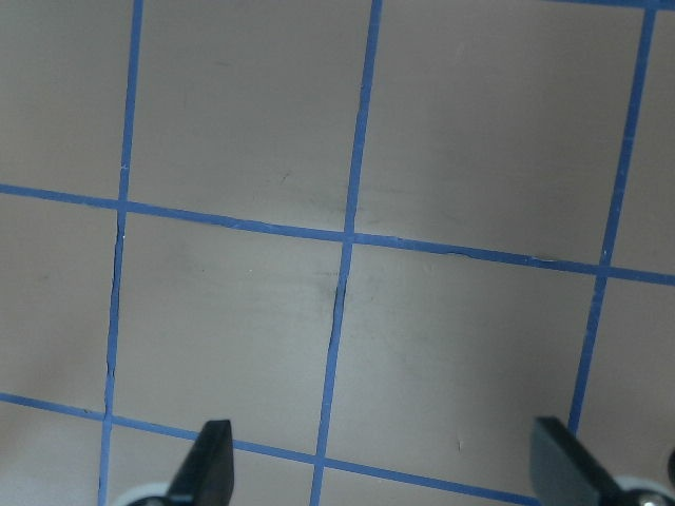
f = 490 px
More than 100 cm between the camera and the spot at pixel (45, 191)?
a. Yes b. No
b

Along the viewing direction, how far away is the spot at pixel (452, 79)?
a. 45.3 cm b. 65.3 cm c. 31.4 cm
a

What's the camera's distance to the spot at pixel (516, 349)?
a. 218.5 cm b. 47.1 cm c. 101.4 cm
b

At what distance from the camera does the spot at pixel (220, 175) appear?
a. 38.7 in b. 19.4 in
b

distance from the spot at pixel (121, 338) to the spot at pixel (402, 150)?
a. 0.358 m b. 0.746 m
a

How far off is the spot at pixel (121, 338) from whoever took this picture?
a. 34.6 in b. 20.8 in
b

